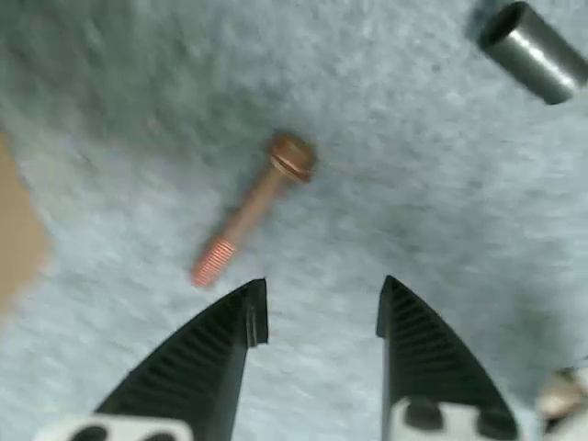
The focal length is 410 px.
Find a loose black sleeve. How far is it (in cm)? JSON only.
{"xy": [533, 50], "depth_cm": 13.3}
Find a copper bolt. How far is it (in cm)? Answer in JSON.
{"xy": [253, 207], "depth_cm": 16.7}
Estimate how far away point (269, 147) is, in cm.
15.8
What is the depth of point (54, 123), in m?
0.150
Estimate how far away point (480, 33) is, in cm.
14.5
